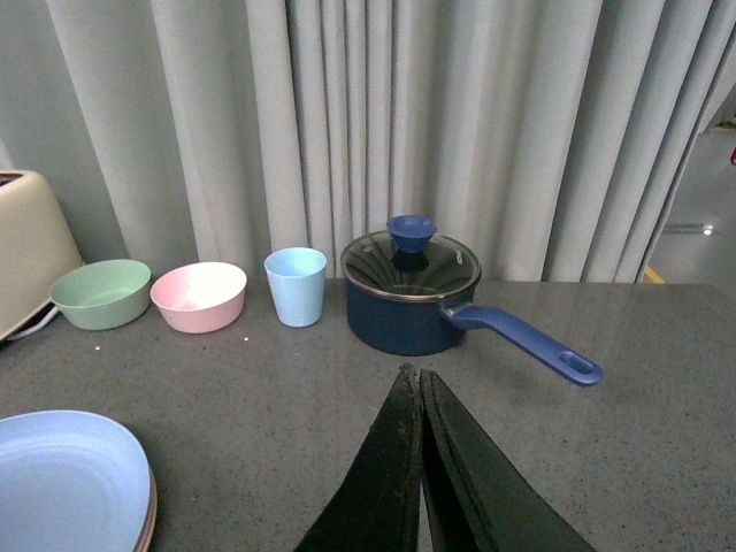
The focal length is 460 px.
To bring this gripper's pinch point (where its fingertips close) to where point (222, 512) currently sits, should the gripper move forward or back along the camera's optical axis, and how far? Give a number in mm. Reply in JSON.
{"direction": "forward", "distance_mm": 262}

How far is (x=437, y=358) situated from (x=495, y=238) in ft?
0.837

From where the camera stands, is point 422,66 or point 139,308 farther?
point 139,308

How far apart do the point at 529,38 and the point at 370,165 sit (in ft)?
0.800

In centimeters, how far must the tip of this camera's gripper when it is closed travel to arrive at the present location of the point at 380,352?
44.9

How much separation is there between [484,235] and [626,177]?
0.661 ft

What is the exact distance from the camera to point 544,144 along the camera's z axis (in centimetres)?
58.0

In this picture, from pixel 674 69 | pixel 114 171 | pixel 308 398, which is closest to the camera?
pixel 308 398

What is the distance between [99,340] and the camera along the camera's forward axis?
55.5cm

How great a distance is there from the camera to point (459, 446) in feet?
0.240

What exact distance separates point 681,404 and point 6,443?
646 mm

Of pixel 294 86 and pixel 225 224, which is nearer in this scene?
pixel 294 86

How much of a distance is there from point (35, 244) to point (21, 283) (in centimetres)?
5.3

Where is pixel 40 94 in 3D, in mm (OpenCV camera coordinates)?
(-414, -236, 572)

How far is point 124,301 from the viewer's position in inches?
22.44

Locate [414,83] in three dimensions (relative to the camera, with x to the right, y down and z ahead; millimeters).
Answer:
(55, -238, 547)

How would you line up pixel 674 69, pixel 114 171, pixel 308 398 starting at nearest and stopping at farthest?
pixel 308 398
pixel 674 69
pixel 114 171

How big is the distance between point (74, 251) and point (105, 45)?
279 mm

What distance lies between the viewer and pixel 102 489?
0.365m

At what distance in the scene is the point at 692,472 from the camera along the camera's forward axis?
40.2cm

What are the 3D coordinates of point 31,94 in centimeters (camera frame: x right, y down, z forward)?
(-42.3, -23.4, 56.9)

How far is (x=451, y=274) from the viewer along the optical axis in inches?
20.91

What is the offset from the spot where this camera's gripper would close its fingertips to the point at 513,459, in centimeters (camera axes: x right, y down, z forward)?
(12.4, 13.9, 31.3)

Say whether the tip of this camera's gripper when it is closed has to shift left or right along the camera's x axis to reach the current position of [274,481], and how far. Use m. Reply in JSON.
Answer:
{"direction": "left", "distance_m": 0.088}

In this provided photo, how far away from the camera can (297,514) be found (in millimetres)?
359

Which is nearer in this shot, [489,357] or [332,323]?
[489,357]

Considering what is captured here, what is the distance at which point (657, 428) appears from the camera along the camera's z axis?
1.466 feet
